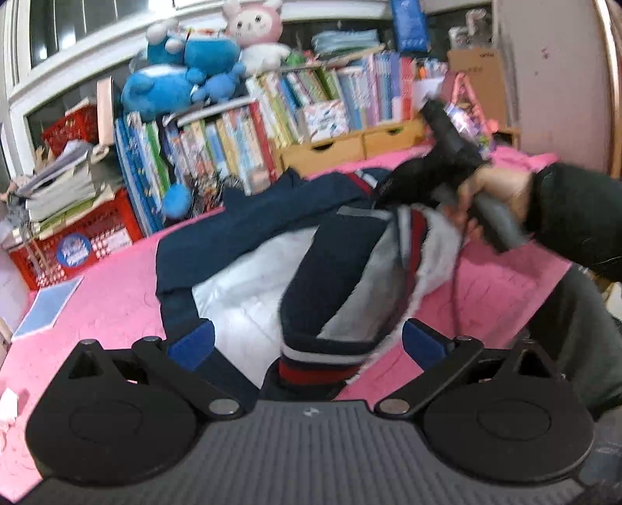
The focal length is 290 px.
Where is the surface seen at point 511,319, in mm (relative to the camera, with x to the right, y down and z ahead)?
(196, 68, 227)

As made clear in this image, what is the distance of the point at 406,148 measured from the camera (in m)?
0.79

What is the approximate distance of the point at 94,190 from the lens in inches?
17.59

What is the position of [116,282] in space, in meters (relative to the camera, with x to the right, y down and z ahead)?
(-0.349, 0.058, 0.436)

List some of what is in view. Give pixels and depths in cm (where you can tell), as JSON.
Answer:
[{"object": "pink cover", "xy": [116, 295], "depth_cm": 40.0}, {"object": "window", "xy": [58, 23]}, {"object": "dark sleeve", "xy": [575, 209]}]

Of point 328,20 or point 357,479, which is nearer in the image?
point 357,479

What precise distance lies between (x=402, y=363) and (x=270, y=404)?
0.18 m

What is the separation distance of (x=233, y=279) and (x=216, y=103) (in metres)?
0.48

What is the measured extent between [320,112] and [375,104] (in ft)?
0.63

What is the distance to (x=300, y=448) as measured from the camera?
0.05 m

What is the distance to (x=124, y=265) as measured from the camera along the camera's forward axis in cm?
49.0

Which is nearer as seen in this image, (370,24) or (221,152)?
(221,152)

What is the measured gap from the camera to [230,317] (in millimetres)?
274

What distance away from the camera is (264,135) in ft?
2.11

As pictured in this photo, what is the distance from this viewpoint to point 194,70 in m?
0.54

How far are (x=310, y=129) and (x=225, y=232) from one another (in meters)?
0.39

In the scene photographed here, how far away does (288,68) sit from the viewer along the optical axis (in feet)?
2.15

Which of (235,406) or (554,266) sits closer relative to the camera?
(235,406)
